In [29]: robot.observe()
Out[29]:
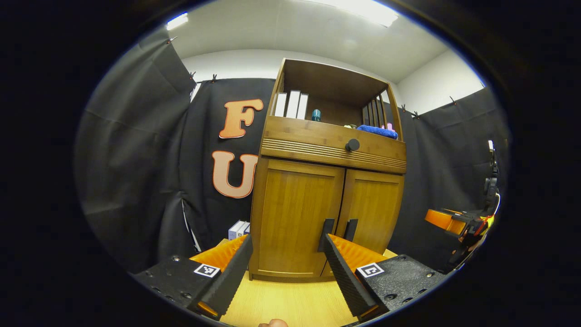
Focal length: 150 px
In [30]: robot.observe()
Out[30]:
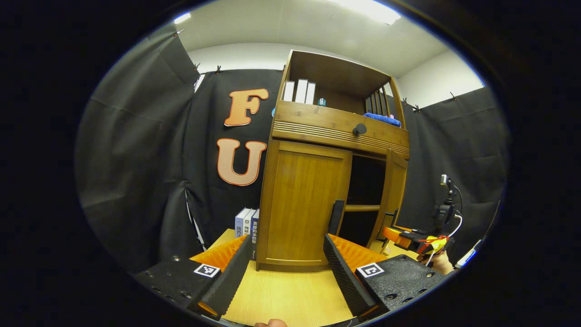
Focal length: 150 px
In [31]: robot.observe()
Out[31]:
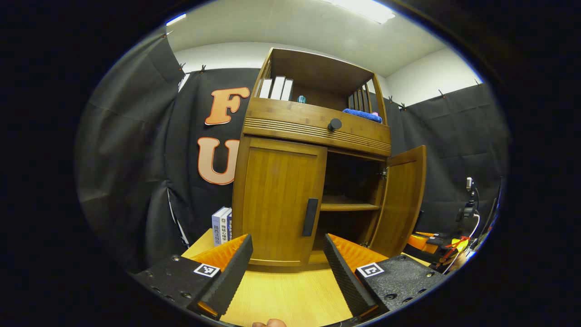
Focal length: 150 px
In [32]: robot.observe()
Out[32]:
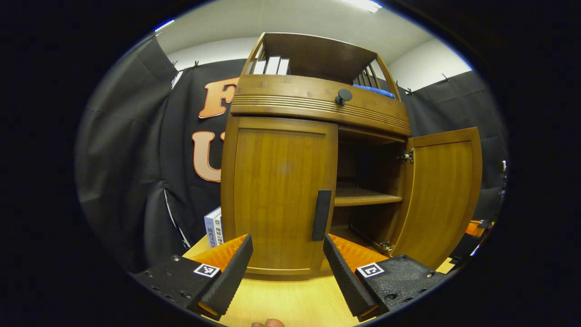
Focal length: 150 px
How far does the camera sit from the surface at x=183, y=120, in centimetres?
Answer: 69.0 centimeters.
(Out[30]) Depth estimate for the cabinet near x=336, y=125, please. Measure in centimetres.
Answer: 44.4 centimeters.
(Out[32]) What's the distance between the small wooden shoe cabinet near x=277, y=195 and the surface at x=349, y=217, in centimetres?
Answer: 58.0 centimeters.
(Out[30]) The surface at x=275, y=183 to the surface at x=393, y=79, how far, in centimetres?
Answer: 89.6 centimeters.
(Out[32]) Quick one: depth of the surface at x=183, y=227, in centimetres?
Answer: 71.4 centimeters.
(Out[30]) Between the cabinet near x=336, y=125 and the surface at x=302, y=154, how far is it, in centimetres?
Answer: 15.9 centimeters.
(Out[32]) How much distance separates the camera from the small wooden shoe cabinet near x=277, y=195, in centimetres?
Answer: 33.3 centimeters.
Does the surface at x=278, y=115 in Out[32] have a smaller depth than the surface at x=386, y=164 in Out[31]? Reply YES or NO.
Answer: YES.
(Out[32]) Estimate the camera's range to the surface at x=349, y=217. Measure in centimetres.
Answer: 71.4 centimeters.
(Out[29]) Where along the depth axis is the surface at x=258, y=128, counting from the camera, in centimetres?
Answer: 84.5 centimeters.
